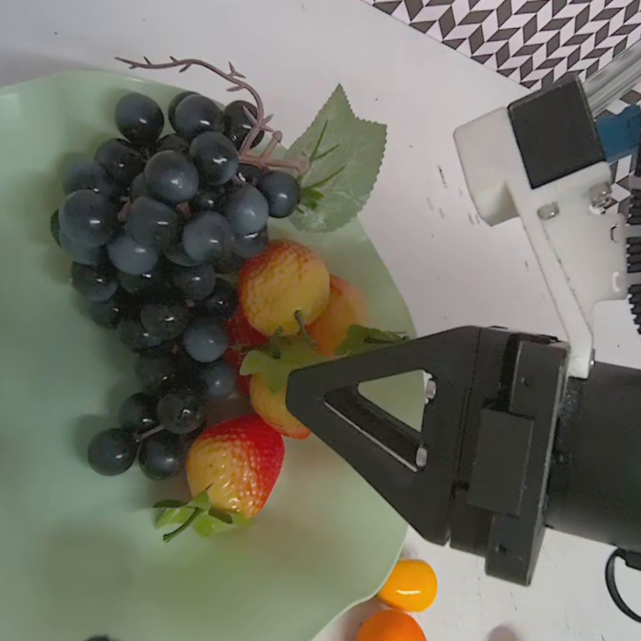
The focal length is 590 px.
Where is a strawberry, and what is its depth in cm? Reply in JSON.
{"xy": [282, 277], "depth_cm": 24.0}
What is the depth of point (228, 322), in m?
0.25
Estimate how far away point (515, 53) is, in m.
0.68
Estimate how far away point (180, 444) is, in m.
0.24
